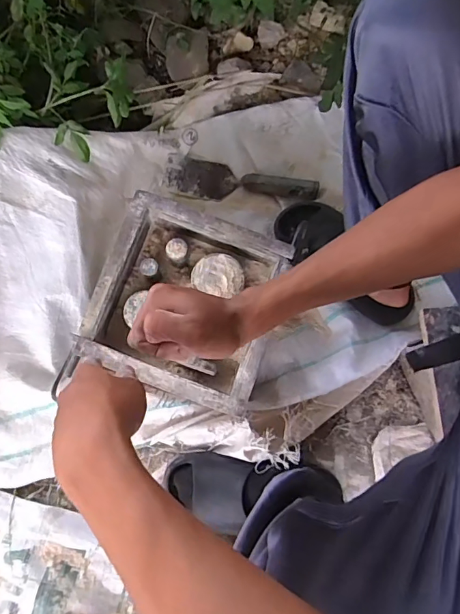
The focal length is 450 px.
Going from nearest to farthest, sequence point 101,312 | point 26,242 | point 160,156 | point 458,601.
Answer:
point 458,601
point 101,312
point 26,242
point 160,156

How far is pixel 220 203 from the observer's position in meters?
0.79

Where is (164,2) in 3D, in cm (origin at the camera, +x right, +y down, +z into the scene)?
(-11.8, -54.4, 80.1)

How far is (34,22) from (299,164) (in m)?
0.46

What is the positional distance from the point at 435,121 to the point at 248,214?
41.6 centimetres

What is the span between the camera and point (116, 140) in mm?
728

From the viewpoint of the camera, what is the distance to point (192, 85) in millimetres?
810

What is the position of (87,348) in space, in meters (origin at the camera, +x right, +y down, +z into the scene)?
(-0.192, 0.056, 0.610)

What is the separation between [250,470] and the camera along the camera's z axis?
0.65 m

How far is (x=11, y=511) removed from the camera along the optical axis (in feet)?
2.23

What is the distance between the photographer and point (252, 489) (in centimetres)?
63.4

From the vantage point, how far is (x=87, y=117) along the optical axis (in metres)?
0.78

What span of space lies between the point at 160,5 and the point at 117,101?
309mm

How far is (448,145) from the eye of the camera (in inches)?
16.05

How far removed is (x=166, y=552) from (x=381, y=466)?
54.0 cm

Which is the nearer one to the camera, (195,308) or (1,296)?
(195,308)

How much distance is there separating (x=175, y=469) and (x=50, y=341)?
271 mm

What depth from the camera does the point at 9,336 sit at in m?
0.70

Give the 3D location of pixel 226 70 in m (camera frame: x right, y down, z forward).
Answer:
(-0.006, -0.425, 0.809)

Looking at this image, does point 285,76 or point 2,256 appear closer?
point 2,256

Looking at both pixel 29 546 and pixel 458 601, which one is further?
pixel 29 546

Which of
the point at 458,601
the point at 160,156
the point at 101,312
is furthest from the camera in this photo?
the point at 160,156

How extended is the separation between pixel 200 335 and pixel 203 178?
53.0 cm
